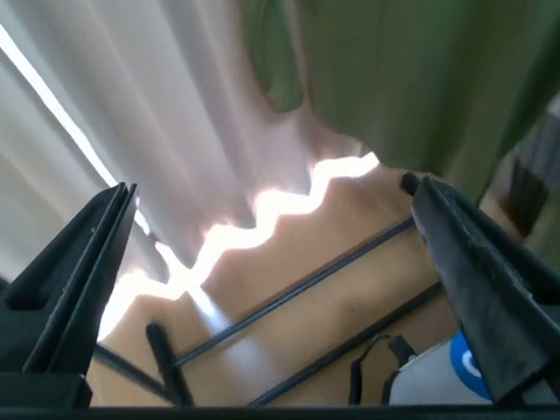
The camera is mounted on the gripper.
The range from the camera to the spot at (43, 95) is 49.0 centimeters.
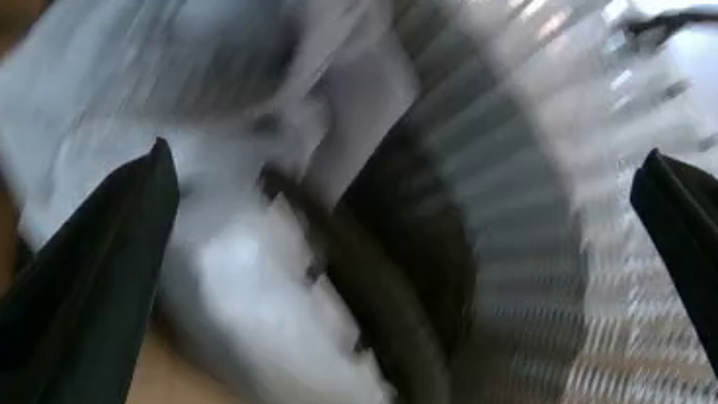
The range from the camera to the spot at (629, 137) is 44.4 centimeters.
